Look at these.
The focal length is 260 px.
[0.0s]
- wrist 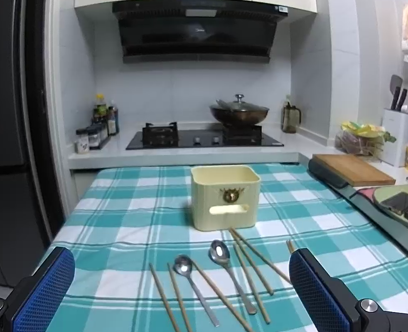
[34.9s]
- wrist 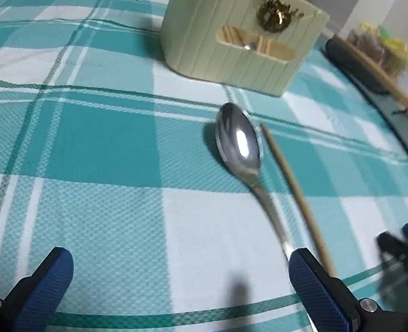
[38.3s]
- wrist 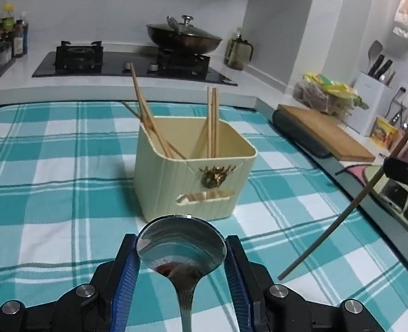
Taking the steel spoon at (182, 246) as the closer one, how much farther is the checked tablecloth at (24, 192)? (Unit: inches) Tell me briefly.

Just about 9 in.

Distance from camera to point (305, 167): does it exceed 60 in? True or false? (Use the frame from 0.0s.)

False

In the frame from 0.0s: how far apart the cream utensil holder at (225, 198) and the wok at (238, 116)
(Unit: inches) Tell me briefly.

Estimated: 28 in.

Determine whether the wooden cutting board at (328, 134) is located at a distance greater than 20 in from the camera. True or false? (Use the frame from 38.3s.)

True

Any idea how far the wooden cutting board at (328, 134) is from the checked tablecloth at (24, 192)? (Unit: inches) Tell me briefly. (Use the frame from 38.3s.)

Around 30 in.

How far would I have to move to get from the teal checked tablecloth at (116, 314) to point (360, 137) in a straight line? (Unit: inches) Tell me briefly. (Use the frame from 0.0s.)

Around 46 in, point to point.

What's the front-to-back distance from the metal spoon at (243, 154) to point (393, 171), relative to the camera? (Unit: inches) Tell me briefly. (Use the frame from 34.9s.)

Point (393, 171) is 6 in farther back.

